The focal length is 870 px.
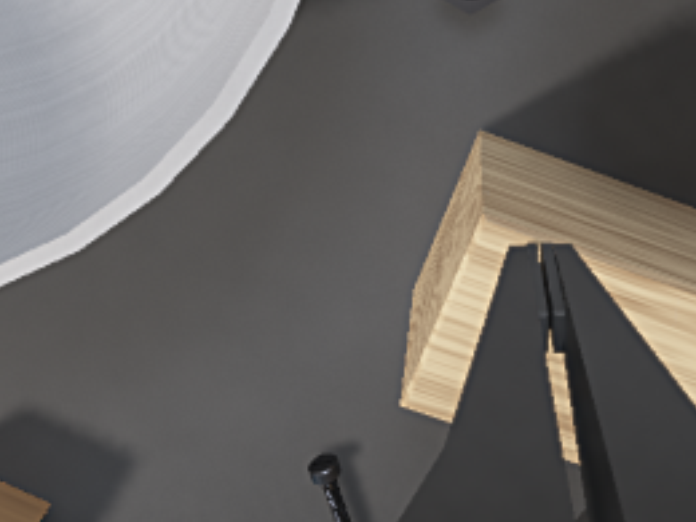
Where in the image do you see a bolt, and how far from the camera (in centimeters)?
(327, 480), 22.6 centimeters

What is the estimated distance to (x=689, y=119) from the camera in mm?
180

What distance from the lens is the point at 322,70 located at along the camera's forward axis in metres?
0.185

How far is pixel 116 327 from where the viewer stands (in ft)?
0.728

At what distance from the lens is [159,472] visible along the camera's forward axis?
241 mm

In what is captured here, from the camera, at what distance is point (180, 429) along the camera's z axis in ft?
0.767

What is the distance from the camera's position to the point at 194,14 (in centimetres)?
15.2
